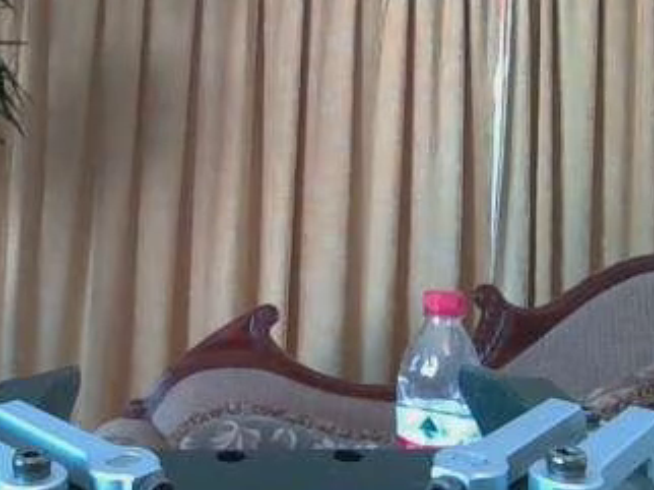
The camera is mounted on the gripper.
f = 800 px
farther from lens, the spot at pixel x=167, y=417 or the spot at pixel x=90, y=7: spot at pixel x=90, y=7
farther from lens, the spot at pixel x=390, y=228 or the spot at pixel x=527, y=346: spot at pixel x=390, y=228
the spot at pixel x=632, y=214 distance from viewpoint (metres): 2.71
distance camera to the spot at pixel x=644, y=102 (metres): 2.71
